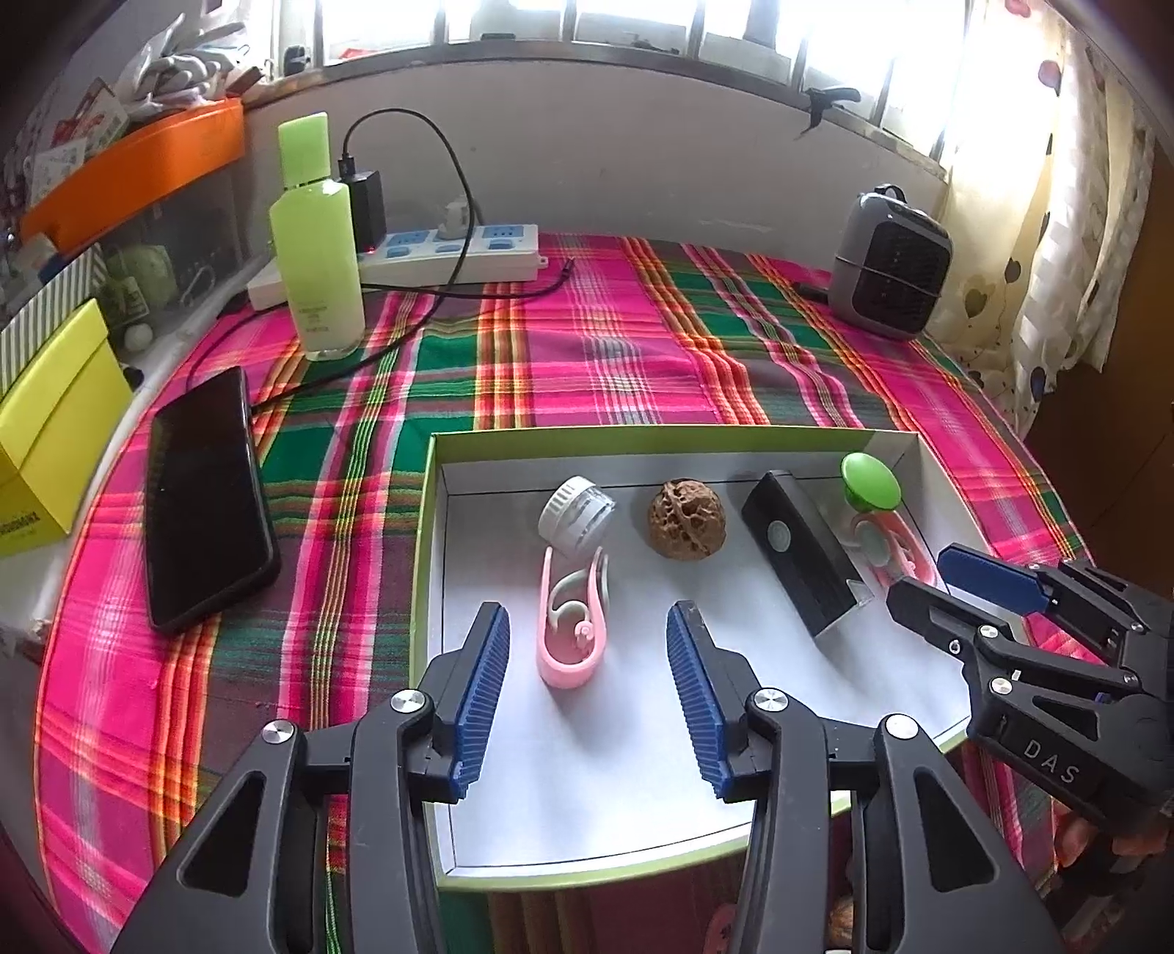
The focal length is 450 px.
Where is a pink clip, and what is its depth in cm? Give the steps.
Pixel: (569, 657)
Edge pixels: (538, 617), (604, 619)
Size in the image = sqrt((604 - 538)^2 + (619 - 617)^2) = 66 px
Actual size ≈ 2.1 cm
Distance from the camera = focal length * actual size / size in the image = 450 * 2.1 / 66 = 14.3 cm
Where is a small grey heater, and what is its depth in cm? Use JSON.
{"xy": [890, 269], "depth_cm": 29.5}
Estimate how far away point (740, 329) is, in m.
0.31
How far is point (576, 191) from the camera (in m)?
0.43
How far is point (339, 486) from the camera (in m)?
0.18
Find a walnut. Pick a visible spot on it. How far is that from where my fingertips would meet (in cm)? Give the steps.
Where the fingertips would meet: at (586, 616), depth ≈ 13.1 cm
Walnut: at (687, 518), depth ≈ 15.8 cm
Ahead = object depth - fingertip depth = 15.8 - 13.1 = 2.7 cm
Right of the fingertips ≈ 3.6 cm
Down from the fingertips ≈ -2.8 cm
Straight-line distance = sqrt(ahead^2 + right^2 + down^2) = sqrt(2.7^2 + 3.6^2 + (-2.8)^2) = 5.3 cm
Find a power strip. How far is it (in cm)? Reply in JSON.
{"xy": [503, 253], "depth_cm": 30.0}
